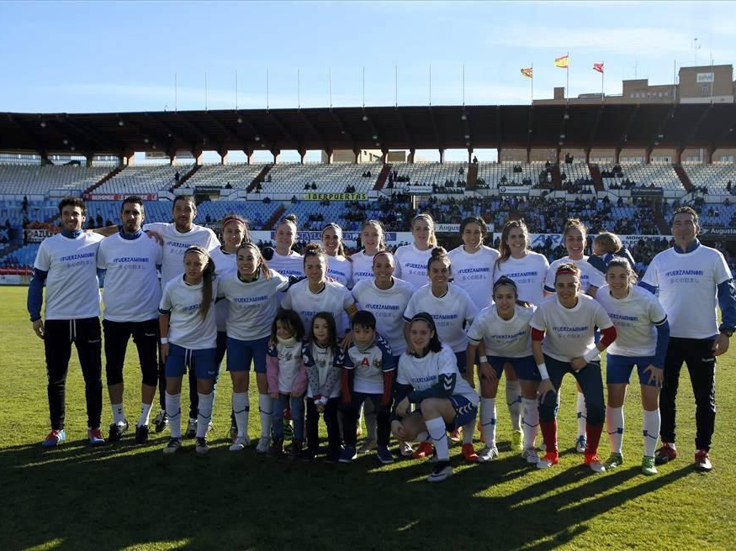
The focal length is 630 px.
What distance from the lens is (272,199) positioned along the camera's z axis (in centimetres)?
4285

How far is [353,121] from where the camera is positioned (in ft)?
137

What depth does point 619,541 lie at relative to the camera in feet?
13.3

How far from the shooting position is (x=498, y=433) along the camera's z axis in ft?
21.8

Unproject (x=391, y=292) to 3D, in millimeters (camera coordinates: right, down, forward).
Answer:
(222, 162, 5941)

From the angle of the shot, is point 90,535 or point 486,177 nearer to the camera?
point 90,535

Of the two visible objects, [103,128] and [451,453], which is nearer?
[451,453]

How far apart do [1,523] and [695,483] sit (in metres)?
5.20

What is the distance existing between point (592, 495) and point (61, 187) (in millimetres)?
49285

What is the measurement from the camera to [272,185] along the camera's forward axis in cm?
4500

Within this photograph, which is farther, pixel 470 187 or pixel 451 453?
pixel 470 187

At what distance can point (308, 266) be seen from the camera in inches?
230

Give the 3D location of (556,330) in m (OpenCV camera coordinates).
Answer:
(1.66, 0.49, 5.55)

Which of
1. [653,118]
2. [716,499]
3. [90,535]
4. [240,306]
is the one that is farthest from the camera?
[653,118]

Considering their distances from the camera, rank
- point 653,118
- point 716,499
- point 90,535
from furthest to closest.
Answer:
point 653,118 → point 716,499 → point 90,535

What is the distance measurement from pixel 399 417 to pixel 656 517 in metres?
2.15

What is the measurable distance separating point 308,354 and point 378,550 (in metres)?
2.18

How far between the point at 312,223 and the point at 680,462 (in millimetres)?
34561

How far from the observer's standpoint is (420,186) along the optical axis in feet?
136

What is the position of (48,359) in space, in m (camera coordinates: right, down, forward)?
(-3.07, 0.80, 6.06)

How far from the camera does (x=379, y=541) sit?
3.99m

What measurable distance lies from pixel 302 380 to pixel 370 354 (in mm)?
676

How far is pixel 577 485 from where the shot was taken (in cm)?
509
